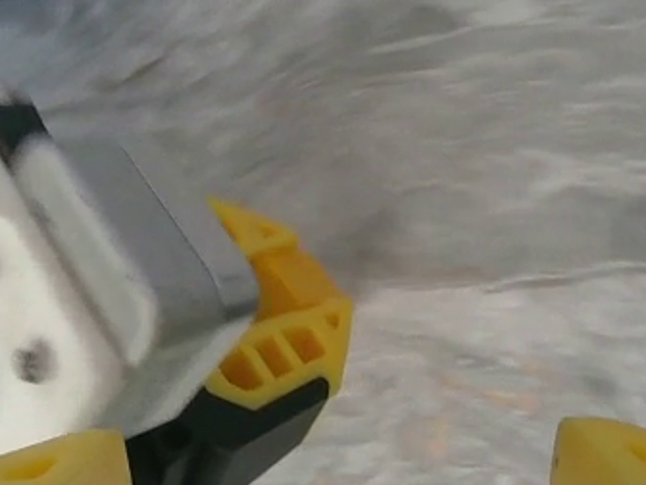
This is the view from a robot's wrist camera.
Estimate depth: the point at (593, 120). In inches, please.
10.0 inches
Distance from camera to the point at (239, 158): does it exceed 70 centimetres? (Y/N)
N
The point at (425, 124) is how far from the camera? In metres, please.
0.277 metres
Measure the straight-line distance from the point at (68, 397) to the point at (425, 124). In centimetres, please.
19.2 centimetres
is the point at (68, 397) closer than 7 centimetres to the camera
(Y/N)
N
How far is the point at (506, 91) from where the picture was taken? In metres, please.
0.265 metres
